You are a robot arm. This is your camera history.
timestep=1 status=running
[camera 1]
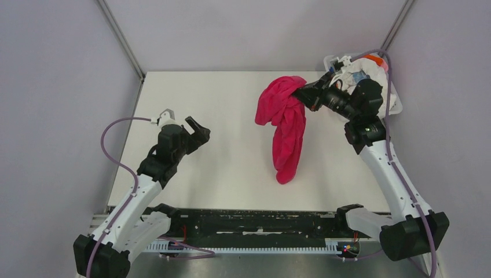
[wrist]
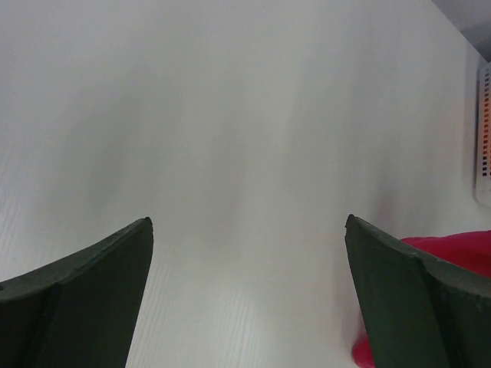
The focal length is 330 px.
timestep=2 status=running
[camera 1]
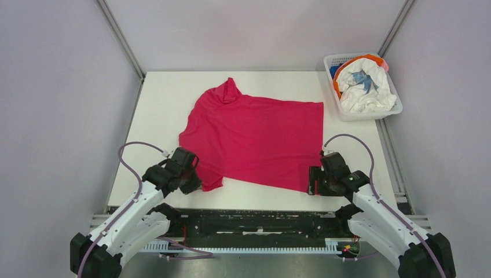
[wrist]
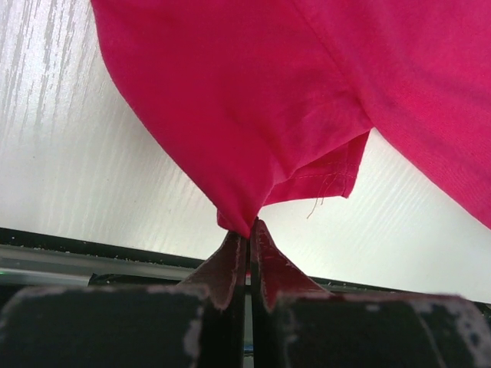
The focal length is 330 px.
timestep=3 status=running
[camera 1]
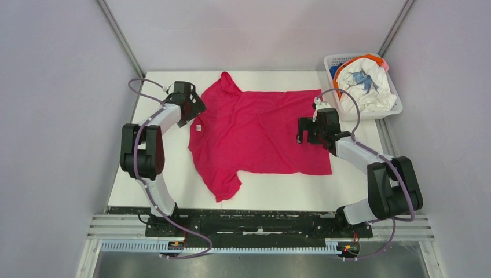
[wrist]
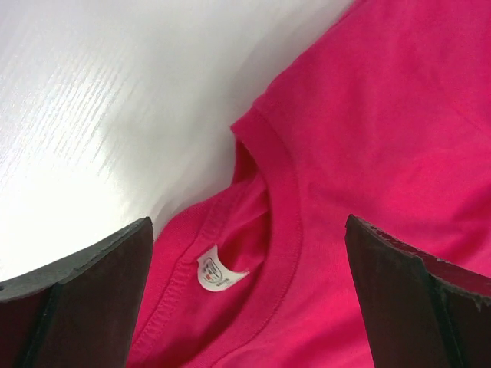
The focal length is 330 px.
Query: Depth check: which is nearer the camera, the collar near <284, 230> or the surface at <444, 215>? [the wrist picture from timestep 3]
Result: collar near <284, 230>
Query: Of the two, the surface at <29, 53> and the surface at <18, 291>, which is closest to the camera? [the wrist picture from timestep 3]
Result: surface at <18, 291>
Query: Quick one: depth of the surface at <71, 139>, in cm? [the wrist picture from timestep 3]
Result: 16.7
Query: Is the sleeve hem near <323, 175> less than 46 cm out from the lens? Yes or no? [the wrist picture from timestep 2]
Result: yes
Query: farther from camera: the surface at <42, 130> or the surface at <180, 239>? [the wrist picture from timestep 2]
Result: surface at <180, 239>
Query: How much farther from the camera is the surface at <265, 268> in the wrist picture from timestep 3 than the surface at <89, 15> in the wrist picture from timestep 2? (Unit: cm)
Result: 6.5
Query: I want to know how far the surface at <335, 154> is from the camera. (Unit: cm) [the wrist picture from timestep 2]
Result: 19.8
